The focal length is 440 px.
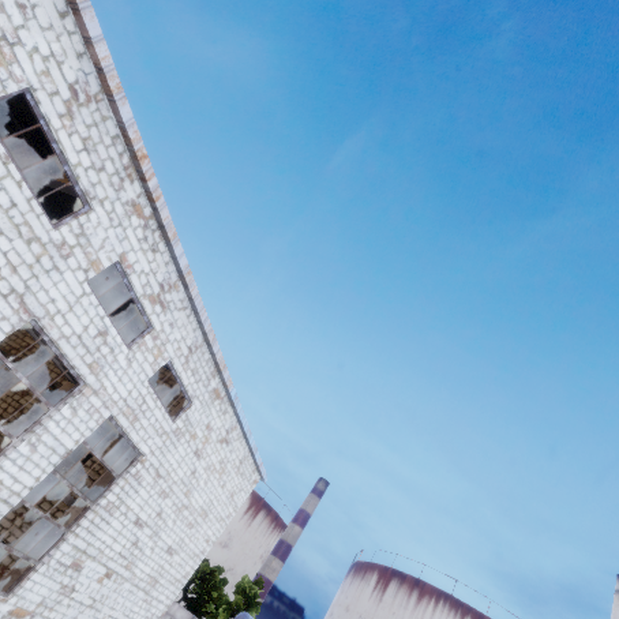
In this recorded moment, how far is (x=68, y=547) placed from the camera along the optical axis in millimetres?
15137

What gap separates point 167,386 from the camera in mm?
19857

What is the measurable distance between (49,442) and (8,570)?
17.6 feet

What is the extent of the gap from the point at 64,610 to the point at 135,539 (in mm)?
2883

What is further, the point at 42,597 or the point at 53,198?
the point at 53,198

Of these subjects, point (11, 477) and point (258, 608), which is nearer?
point (11, 477)

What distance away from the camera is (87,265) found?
12178 mm

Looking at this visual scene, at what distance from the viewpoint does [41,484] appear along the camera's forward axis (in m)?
15.8

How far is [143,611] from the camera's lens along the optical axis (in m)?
20.4

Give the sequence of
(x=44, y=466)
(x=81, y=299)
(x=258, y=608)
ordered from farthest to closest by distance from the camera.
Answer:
1. (x=258, y=608)
2. (x=44, y=466)
3. (x=81, y=299)

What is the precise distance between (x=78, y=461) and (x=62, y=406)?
661 cm

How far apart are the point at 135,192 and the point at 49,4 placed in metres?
4.28

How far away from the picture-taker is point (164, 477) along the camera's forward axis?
1821cm

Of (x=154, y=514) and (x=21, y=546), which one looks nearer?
(x=21, y=546)

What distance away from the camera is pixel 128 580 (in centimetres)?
1859

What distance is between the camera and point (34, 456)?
42.2 ft

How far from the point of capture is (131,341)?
1449 cm

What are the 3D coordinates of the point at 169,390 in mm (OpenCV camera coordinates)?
(-5918, 3556, 19693)

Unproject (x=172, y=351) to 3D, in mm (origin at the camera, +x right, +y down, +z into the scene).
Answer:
(-4714, 1497, 16023)

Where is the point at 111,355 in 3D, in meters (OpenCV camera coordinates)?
(-5.83, 1.40, 13.84)

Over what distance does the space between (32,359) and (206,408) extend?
9018 millimetres

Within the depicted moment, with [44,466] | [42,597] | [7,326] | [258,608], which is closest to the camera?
[7,326]

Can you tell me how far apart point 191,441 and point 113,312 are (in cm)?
725
